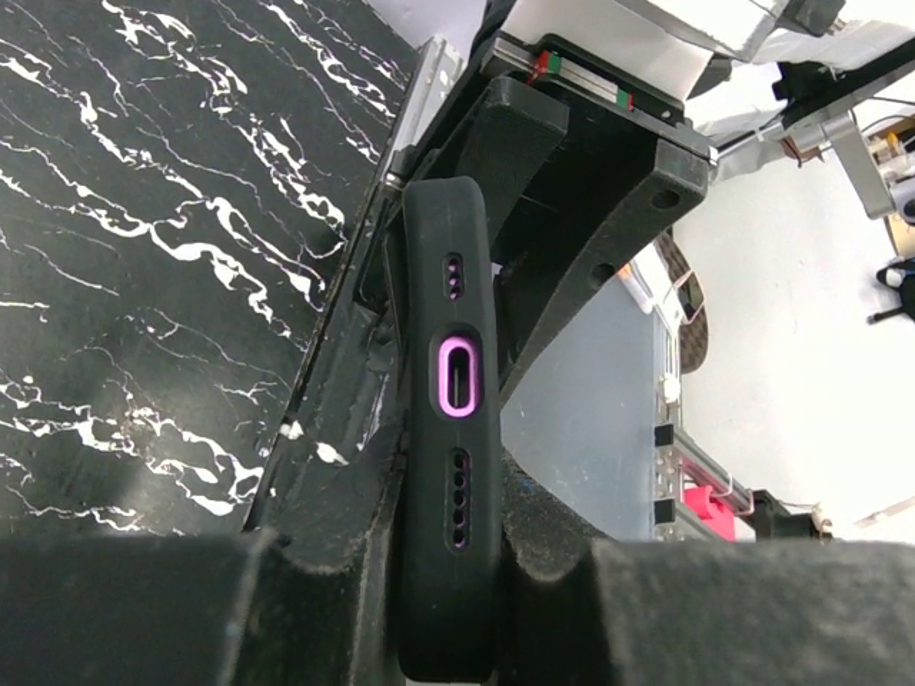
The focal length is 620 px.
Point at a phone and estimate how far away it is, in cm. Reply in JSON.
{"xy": [451, 486], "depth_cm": 8.3}
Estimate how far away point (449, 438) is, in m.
0.086
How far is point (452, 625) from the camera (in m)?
0.075
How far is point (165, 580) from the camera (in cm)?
3.2
